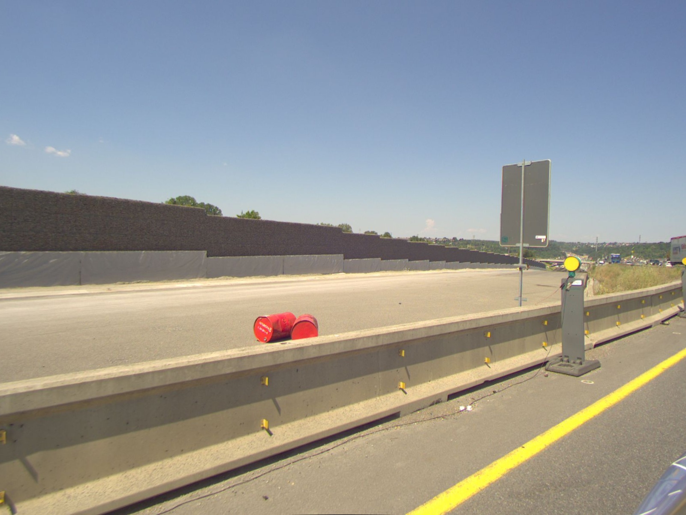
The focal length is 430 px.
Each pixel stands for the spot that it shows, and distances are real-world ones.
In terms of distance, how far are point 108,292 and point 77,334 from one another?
1081 cm

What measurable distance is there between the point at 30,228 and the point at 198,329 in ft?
54.7

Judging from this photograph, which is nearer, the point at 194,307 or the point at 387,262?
the point at 194,307

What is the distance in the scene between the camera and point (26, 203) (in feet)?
70.1

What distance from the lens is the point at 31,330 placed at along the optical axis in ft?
32.8

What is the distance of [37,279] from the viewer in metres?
21.7

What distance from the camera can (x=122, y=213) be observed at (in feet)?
84.4

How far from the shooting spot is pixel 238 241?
3424cm

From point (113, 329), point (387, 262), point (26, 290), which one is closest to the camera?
point (113, 329)

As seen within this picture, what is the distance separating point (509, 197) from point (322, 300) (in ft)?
31.1

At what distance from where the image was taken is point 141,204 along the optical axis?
26781mm

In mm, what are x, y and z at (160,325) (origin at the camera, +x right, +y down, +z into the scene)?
(-4721, 1707, 11048)

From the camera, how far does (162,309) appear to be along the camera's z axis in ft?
46.3

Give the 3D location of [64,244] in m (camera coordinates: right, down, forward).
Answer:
(-15.04, -0.67, 23.01)

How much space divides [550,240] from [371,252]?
148 ft

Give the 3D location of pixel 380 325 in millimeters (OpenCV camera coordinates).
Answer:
(1072, 1844, 12084)

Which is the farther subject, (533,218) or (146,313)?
(146,313)

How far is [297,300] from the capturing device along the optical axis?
58.6ft

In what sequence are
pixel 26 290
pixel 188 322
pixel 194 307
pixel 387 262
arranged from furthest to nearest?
pixel 387 262 > pixel 26 290 > pixel 194 307 > pixel 188 322

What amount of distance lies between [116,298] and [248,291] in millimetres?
6085

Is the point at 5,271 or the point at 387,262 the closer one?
the point at 5,271

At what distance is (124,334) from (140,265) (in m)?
18.6

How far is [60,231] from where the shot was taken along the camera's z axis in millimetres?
22830
